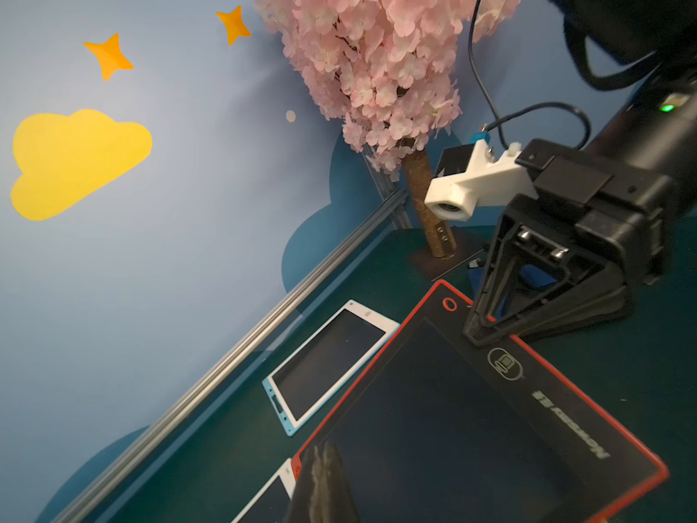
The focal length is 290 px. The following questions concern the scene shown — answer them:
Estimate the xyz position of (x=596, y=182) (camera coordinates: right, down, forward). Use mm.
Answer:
(111, -33, 147)

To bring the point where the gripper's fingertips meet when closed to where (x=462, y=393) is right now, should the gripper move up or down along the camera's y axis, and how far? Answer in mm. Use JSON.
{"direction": "down", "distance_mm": 22}

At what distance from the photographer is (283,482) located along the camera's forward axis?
0.41 m

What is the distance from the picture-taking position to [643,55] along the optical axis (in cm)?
16.3

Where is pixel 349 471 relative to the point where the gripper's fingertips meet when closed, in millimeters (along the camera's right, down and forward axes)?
(9, 95, 126)

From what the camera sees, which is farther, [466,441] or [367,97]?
[367,97]

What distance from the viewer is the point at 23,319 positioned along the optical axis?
0.43m

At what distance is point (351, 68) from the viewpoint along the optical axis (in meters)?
0.48

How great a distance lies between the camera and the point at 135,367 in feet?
1.77

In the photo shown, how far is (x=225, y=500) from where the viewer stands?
1.406ft

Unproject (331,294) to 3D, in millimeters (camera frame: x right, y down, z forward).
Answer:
(-47, 84, 749)

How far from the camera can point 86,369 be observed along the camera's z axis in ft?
1.61

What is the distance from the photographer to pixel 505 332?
0.18 m

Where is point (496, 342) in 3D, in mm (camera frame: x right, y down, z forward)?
(89, 47, 185)

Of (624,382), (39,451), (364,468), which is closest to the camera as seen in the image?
(364,468)

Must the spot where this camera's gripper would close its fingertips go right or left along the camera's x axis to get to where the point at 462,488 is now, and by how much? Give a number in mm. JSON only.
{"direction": "right", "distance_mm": 76}

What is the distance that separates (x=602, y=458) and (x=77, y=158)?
0.70 m

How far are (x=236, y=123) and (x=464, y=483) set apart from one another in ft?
2.17

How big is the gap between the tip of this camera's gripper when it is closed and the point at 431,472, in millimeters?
132

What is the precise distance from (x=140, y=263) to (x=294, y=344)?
355 millimetres

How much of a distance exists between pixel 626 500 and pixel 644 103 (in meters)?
0.17

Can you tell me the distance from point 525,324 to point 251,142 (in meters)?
0.62

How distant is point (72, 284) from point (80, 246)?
0.07 meters

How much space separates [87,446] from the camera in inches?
19.78

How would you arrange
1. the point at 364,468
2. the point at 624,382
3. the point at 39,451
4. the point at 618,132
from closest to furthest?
the point at 618,132 → the point at 364,468 → the point at 624,382 → the point at 39,451

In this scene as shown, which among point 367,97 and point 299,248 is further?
point 299,248

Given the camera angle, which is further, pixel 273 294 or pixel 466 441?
pixel 273 294
